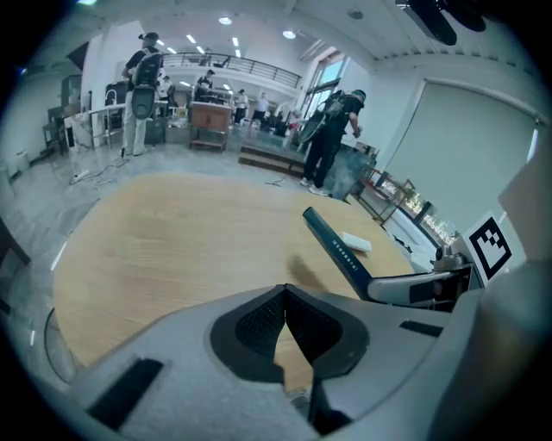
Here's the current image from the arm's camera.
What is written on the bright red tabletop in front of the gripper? The tabletop is not bright red but a light wood colour, and no writing is visible on it.
Which is closer to the camera if you compare the spot at pixel [311, 218] and the spot at pixel [316, 200]? The spot at pixel [311, 218]
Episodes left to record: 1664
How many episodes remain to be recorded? 1664 episodes
Compare the depth of the spot at pixel [398, 174] and the spot at pixel [366, 266]. Which is farther? The spot at pixel [398, 174]
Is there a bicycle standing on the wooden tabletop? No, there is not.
How far does the box located at [341, 252] lie from the point of view of this shot? A rough figure will do. Approximately 16 centimetres
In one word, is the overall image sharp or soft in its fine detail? Soft
Between the spot at pixel [230, 149] and the spot at pixel [199, 112], which is nearer the lens? The spot at pixel [199, 112]
